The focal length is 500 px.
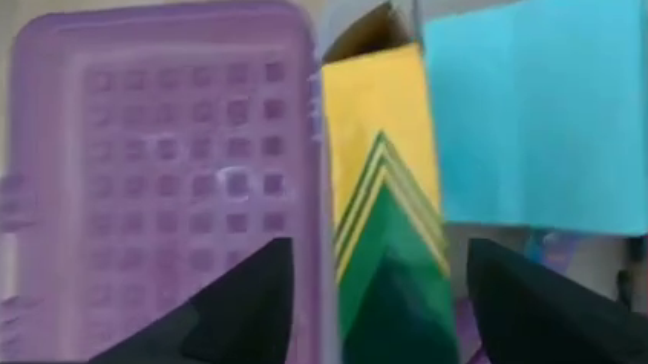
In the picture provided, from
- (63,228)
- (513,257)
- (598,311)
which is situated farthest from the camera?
(63,228)

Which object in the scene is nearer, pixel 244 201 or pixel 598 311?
pixel 598 311

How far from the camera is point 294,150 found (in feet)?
0.716

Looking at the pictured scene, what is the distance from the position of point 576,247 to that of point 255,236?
0.131 metres

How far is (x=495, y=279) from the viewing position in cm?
9.0

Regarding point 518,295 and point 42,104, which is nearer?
point 518,295

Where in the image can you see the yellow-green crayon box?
[383, 202]

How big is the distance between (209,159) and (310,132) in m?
0.050

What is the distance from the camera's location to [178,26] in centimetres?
22.6

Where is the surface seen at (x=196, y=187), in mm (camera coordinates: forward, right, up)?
(231, -59, -2)

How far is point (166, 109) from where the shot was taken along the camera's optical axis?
234 mm

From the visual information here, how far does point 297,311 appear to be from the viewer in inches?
8.51

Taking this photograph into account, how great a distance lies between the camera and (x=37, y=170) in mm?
229

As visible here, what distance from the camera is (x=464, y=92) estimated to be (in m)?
0.172

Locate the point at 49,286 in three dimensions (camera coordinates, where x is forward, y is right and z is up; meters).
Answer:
(0.220, -0.120, -0.046)

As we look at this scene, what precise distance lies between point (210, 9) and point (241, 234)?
10.4cm

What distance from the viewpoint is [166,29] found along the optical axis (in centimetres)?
22.6

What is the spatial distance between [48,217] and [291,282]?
0.169 m
